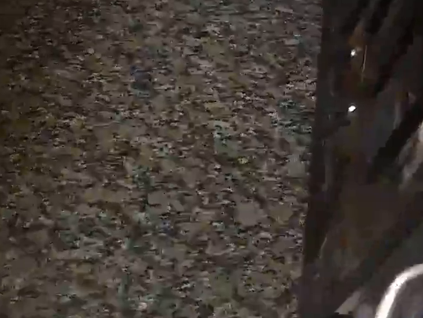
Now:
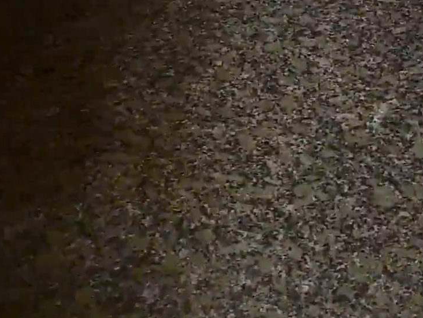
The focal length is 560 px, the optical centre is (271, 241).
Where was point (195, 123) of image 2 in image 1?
[51, 112]
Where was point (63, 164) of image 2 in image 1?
out of view
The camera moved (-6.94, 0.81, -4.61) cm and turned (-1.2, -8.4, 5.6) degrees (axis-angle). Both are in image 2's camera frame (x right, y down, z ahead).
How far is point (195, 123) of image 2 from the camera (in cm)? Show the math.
Same point in image 1: (51, 112)
Lens distortion: too large to triangulate
Depth ≈ 64.9 cm
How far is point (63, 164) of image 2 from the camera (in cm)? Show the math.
Same point in image 1: out of view, so can't triangulate
Depth ≈ 60.9 cm
